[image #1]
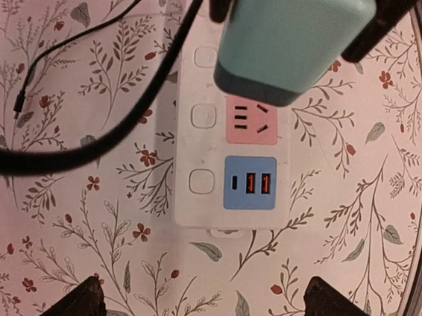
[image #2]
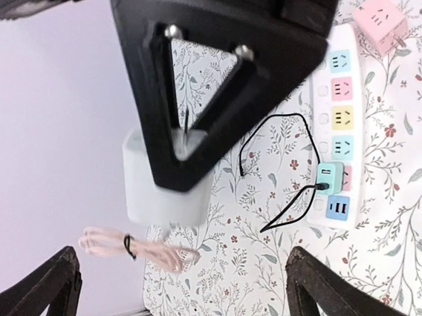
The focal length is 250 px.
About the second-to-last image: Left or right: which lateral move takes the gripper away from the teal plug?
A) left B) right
A
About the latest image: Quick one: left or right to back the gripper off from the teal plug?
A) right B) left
B
